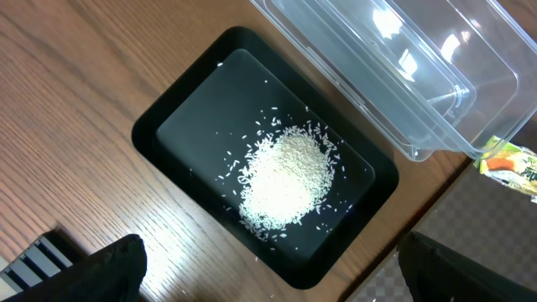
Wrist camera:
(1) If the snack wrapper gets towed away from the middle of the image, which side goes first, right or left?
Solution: Right.
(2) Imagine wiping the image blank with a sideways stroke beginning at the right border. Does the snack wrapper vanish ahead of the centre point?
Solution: Yes.
